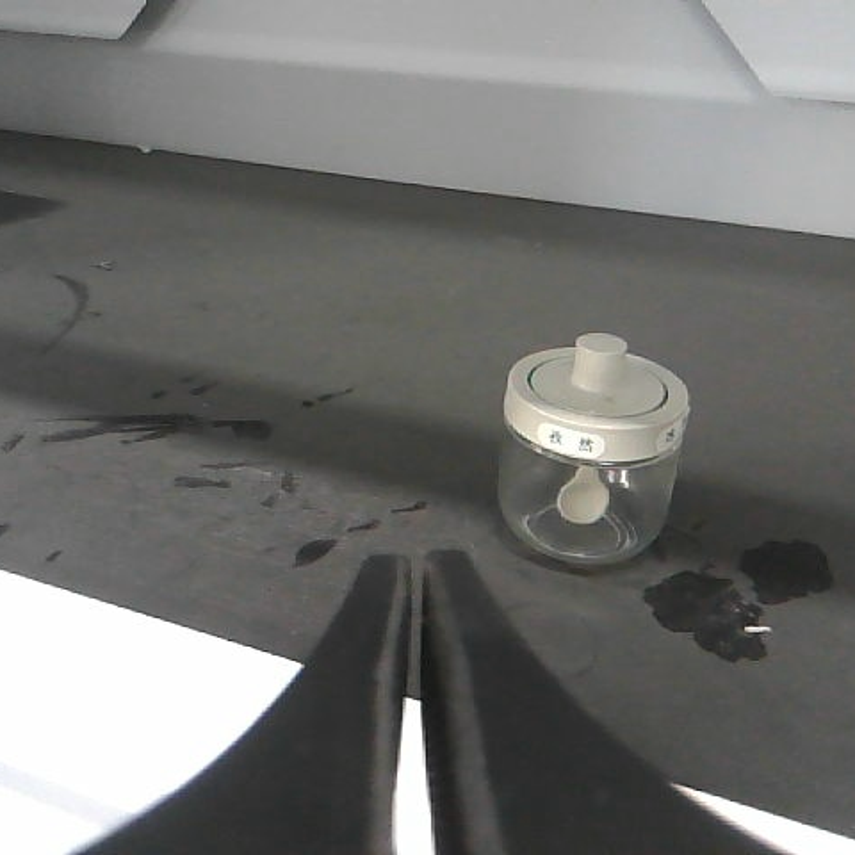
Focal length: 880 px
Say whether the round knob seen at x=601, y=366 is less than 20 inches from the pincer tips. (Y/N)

Y.

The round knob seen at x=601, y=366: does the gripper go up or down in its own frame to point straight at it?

Down.

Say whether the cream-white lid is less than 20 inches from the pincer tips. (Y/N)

Y.

